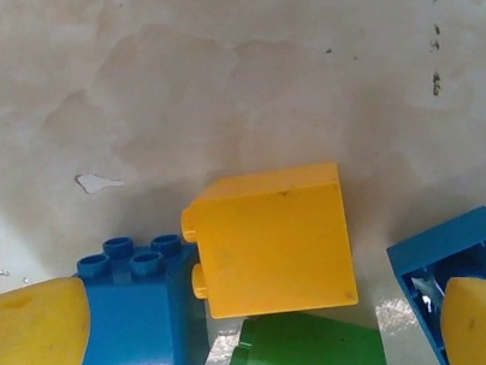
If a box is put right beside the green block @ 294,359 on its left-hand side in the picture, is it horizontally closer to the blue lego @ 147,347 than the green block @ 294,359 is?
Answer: Yes
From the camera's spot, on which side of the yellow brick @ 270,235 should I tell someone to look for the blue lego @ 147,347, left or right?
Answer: Left
